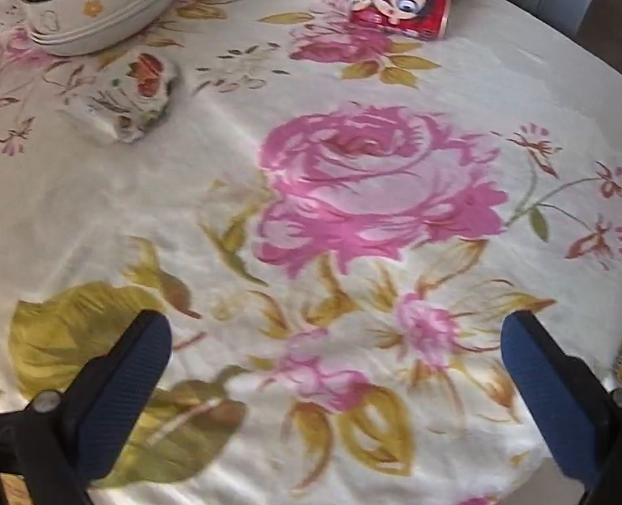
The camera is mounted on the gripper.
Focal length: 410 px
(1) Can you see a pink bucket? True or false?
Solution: false
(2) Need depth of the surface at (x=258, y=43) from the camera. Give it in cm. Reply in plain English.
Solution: It's about 31.1 cm away.
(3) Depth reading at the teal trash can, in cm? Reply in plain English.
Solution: I can't tell, because I don't see any teal trash can.
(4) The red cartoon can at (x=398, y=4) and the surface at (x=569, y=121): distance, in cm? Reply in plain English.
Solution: ~17.8 cm
